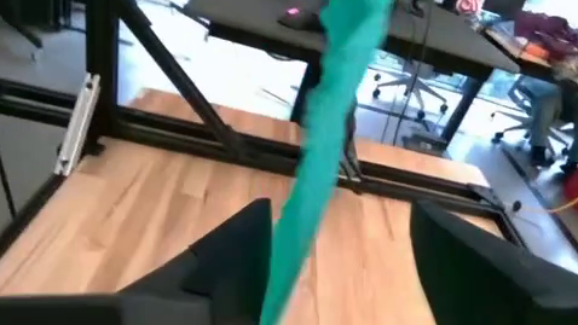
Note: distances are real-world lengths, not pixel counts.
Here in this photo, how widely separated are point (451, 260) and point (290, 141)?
0.68 m

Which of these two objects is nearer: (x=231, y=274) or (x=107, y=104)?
(x=231, y=274)

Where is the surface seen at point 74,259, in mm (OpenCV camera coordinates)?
(-244, 110, 459)

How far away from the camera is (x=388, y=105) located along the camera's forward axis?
9.291 ft

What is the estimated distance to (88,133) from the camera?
23.95 inches

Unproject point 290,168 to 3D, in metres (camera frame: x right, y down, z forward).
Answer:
(0.004, 0.010, 0.682)

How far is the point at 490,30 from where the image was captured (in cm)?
218.3

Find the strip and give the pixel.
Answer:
[330, 110]

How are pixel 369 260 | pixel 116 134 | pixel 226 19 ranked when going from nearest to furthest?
pixel 369 260, pixel 116 134, pixel 226 19

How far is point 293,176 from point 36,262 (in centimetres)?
37.9

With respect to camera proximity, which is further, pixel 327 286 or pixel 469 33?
pixel 469 33

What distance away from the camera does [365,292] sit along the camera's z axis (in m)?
0.52

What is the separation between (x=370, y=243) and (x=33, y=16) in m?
2.62

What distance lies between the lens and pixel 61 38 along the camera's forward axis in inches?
96.24

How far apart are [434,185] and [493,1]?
2.93 meters

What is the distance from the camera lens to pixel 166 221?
536mm

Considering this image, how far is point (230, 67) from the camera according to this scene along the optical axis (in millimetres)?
2730

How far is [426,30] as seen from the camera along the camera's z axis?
90.0 cm
